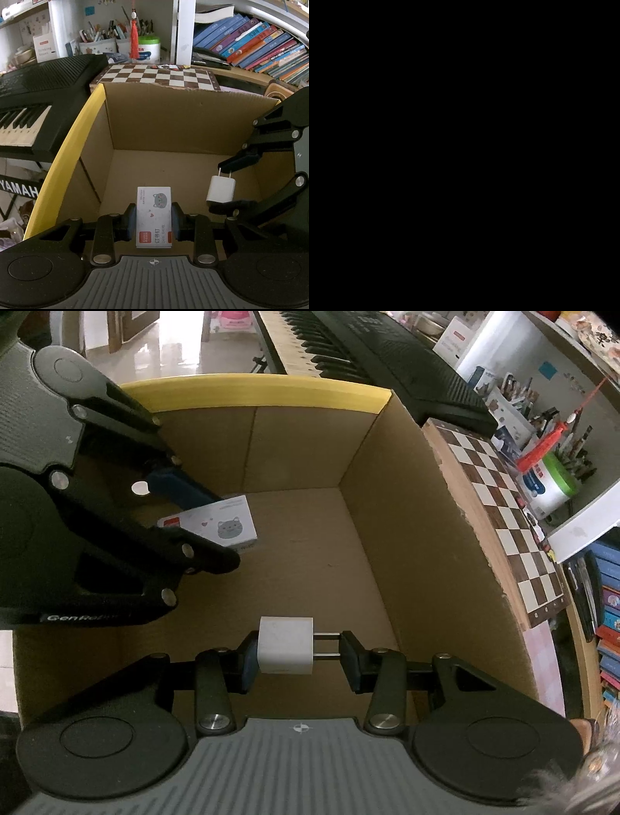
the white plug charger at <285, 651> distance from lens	130 mm.
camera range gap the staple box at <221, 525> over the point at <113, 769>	116 mm.
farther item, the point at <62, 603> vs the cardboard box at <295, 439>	The cardboard box at <295, 439>.
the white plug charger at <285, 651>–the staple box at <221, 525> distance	75 mm.
